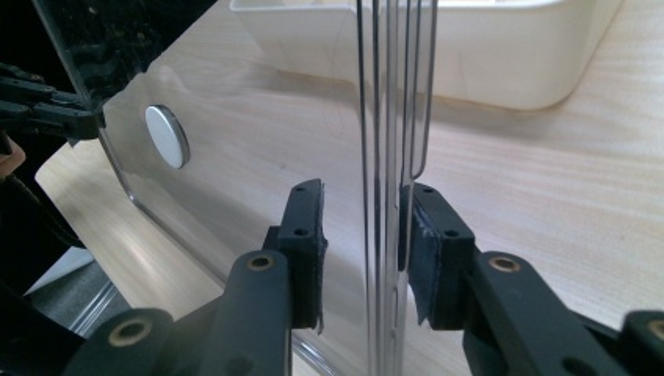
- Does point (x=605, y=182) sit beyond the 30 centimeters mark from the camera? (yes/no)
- No.
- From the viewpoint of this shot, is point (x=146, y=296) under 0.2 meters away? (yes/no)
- No.
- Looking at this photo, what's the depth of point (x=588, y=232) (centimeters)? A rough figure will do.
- 16 centimeters.
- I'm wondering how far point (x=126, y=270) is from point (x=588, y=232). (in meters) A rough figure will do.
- 0.32 meters.
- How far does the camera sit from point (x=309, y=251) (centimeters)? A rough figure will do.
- 7 centimeters.
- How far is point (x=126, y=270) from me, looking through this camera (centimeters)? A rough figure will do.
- 28 centimeters.
